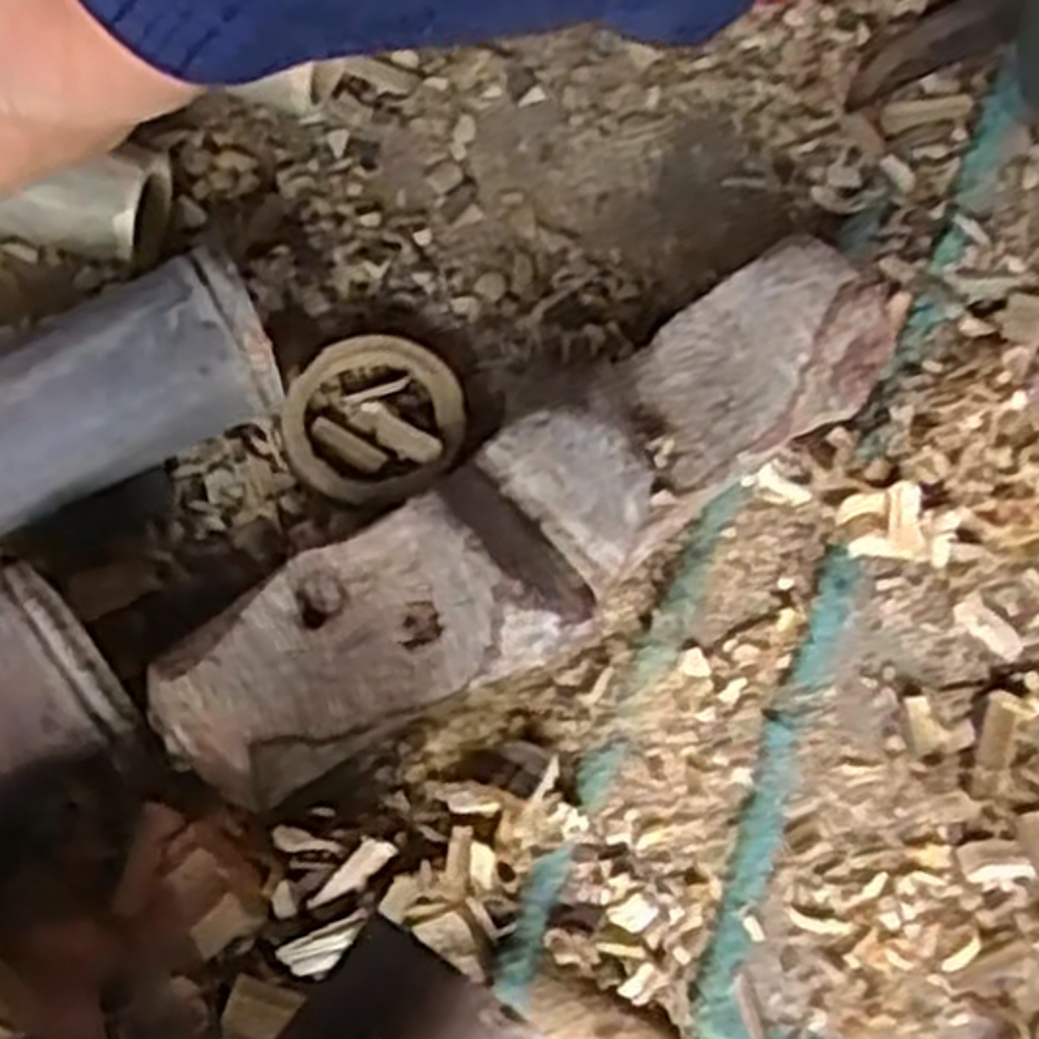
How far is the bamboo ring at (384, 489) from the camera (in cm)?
60.2
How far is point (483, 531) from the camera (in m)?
0.54
